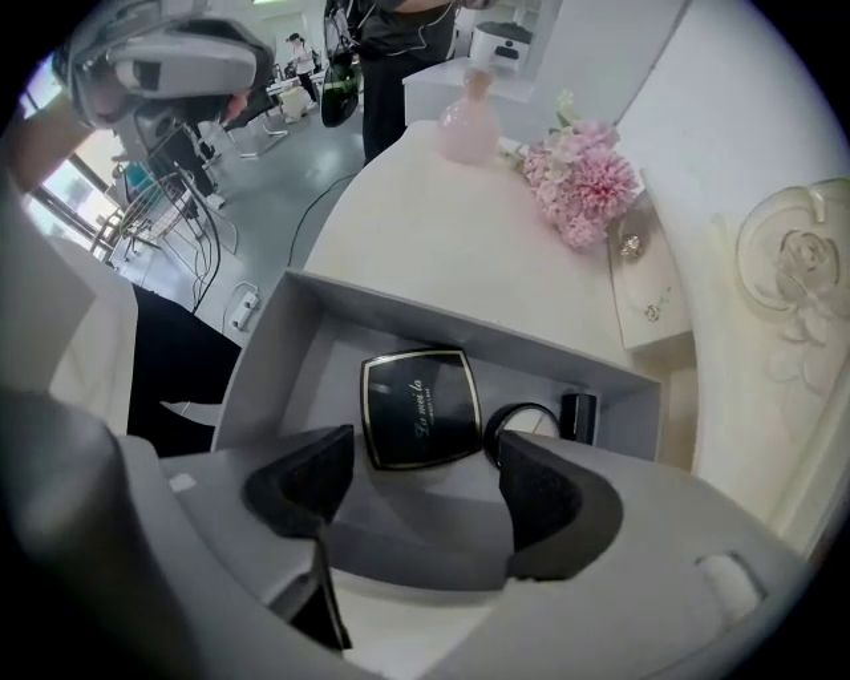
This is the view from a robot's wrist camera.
**Question:** Not the length, the width: how wide is the square black compact?
a. 6.5 cm b. 37.3 cm c. 20.8 cm d. 11.6 cm
**Answer:** a. 6.5 cm

**Question:** Depth of the open grey box from the viewer?
a. 9.9 cm b. 1.0 cm c. 4.6 cm d. 2.1 cm
**Answer:** a. 9.9 cm

**Question:** Distance from camera: which is greater, the white vanity table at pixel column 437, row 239 or the square black compact?
a. the square black compact b. the white vanity table
**Answer:** b. the white vanity table

